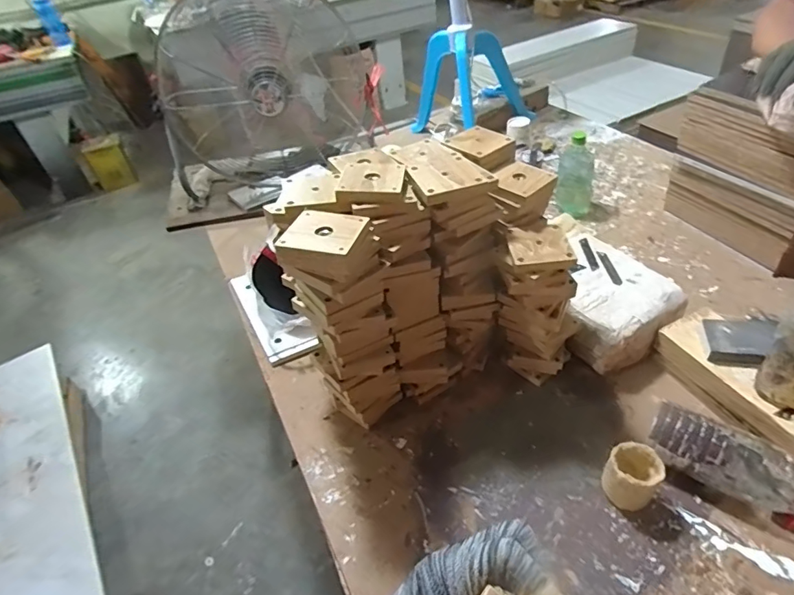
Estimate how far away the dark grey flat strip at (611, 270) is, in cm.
86.8
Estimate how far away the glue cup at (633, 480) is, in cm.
64.0
